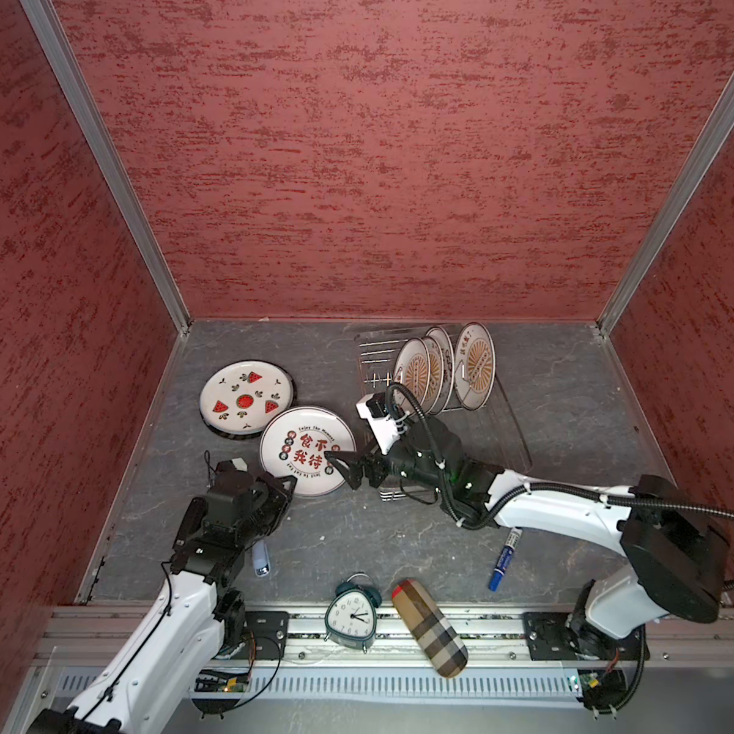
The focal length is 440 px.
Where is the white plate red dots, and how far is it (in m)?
(435, 333), 1.015 m
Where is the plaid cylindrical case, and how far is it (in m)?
(449, 657), 0.705 m
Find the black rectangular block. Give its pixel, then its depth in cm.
(183, 544), 64.3 cm
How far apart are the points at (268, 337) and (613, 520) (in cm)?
95.5
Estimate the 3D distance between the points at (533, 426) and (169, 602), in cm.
80.7
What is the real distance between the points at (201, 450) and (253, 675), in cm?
45.5
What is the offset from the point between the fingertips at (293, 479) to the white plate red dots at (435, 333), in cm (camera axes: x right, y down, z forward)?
29.6, -29.6, 15.6
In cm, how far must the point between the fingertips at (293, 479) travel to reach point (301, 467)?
3.2
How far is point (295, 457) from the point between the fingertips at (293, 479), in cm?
4.5
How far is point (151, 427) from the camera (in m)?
1.07
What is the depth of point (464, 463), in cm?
65.2
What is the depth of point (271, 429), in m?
0.90
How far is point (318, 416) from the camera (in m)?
0.95
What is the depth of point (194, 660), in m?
0.57
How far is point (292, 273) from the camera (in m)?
1.16
